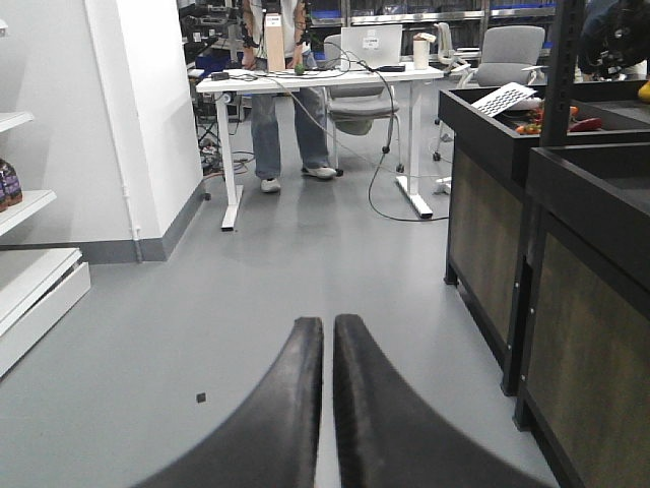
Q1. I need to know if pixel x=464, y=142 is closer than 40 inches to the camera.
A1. no

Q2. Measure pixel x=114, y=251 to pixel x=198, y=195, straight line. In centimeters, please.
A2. 74.6 centimeters

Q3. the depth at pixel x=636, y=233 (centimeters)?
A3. 73.2 centimeters

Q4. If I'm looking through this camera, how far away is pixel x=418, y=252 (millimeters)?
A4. 2303 millimeters

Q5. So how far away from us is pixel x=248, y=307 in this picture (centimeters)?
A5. 193.3 centimeters

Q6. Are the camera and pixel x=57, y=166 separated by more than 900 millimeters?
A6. yes

